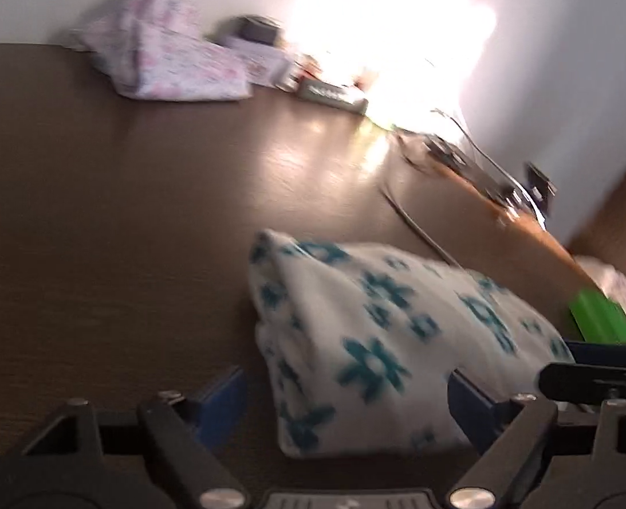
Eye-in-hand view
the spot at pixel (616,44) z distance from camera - 31.6 in
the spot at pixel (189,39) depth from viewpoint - 19.1 in
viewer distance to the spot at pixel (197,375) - 7.7 in
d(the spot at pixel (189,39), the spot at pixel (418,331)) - 18.9 in
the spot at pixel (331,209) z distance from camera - 14.8 in
